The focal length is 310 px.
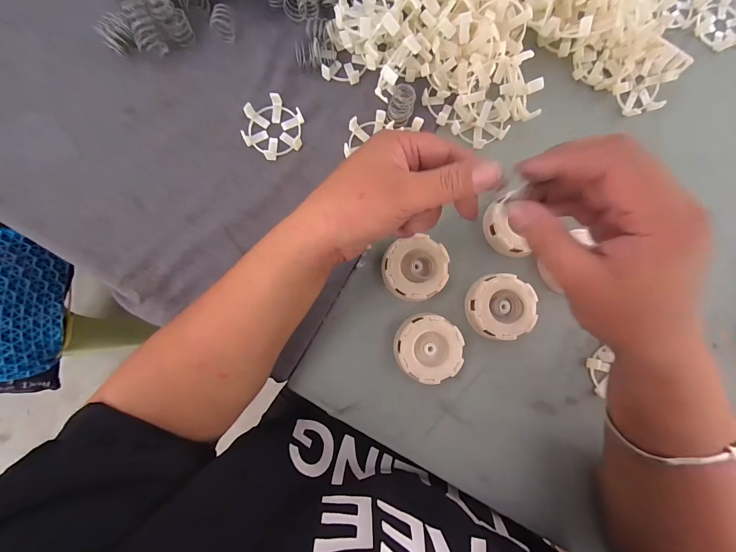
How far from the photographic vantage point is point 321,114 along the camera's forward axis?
1.032 ft

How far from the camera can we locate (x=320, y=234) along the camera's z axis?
20.1 cm

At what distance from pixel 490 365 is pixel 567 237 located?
0.548 feet

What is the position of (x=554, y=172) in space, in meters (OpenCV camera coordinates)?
(0.109, -0.061, 0.183)

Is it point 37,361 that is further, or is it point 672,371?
point 37,361

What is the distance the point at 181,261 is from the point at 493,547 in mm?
349

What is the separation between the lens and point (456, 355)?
0.28 m

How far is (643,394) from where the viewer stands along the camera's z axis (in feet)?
0.62

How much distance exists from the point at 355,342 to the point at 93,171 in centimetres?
30.8

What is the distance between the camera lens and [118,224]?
0.31 metres

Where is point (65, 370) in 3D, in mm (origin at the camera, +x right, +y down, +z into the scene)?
(-582, 183, 601)

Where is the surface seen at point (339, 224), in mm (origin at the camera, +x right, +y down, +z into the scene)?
(-18, -33, 197)

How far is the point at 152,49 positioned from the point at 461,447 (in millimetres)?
482

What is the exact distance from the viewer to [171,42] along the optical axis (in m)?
0.30

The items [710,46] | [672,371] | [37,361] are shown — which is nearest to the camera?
[672,371]

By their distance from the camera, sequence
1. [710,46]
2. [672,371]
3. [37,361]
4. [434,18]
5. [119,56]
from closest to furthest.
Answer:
[672,371] < [434,18] < [119,56] < [710,46] < [37,361]

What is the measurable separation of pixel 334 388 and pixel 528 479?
0.20 metres

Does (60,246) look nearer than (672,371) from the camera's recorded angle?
No

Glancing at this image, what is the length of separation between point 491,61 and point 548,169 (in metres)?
0.17

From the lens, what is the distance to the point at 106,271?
29.6cm

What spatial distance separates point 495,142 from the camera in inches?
12.74

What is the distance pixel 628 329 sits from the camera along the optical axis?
0.572 ft

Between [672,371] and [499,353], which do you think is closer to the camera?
[672,371]
